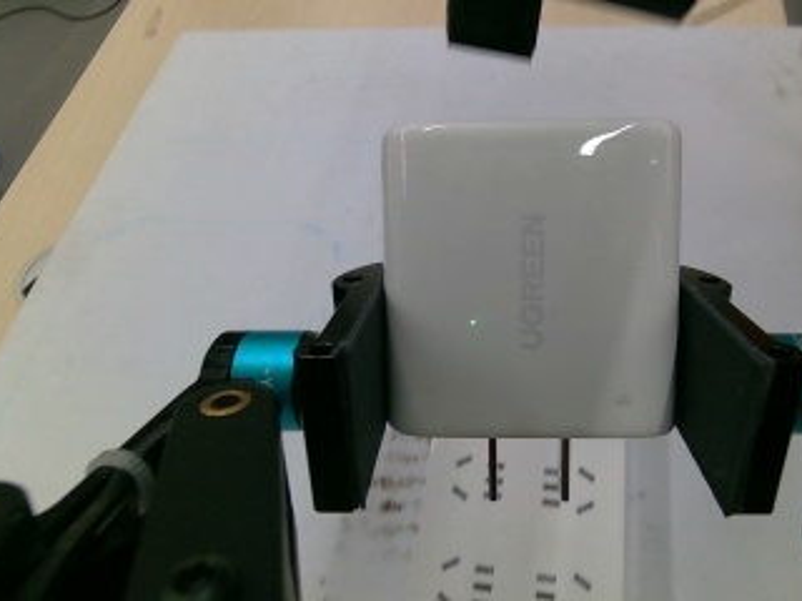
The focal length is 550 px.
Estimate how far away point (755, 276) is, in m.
0.300
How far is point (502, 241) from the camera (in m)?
0.085
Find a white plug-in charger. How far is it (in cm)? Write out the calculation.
Position in the image: (532, 206)
Opposite edges: (387, 279), (677, 279)
Size in pixels = 677 - 387 = 290 px
Physical size ≈ 4.6 cm
Depth = focal length * physical size / size in pixels = 550 * 4.6 / 290 = 8.7 cm
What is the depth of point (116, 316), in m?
0.332
